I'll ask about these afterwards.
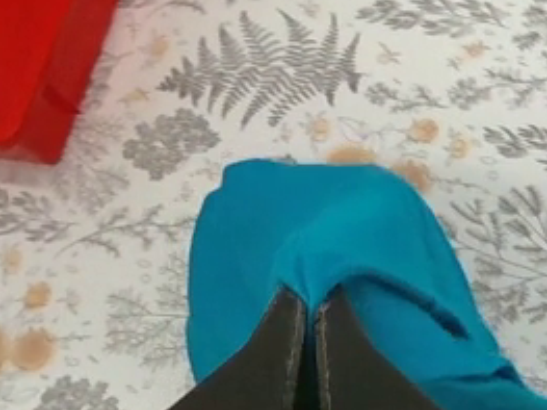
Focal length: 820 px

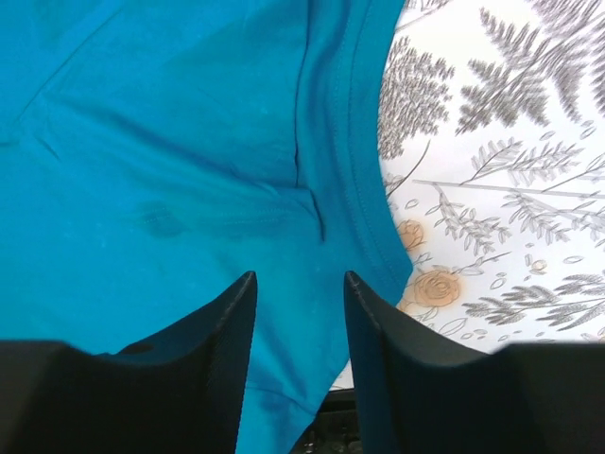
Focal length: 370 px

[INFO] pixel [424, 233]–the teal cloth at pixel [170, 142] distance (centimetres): 16
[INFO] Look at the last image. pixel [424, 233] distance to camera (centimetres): 21
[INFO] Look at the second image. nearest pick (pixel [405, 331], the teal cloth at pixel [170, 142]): pixel [405, 331]
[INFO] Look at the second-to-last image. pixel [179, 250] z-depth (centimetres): 57
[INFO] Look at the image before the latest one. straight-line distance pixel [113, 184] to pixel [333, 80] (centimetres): 18
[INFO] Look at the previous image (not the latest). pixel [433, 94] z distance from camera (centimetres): 56
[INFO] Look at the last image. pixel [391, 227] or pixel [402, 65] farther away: pixel [391, 227]
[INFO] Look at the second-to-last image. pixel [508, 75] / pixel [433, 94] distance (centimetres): 5
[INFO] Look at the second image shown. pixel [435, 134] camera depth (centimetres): 19
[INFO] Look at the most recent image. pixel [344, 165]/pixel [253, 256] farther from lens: pixel [253, 256]
